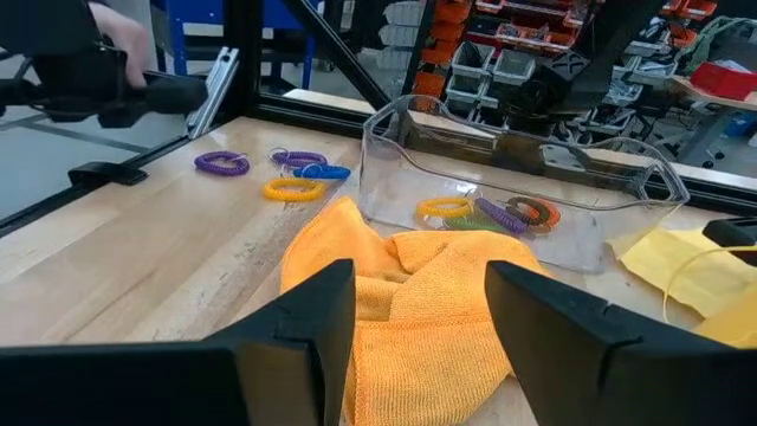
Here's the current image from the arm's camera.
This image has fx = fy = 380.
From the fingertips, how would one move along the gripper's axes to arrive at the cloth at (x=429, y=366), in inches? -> Right 0.9 inches, down 4.5 inches, forward 3.5 inches.
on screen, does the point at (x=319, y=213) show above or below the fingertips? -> Above.
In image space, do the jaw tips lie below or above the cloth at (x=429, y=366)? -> Above.
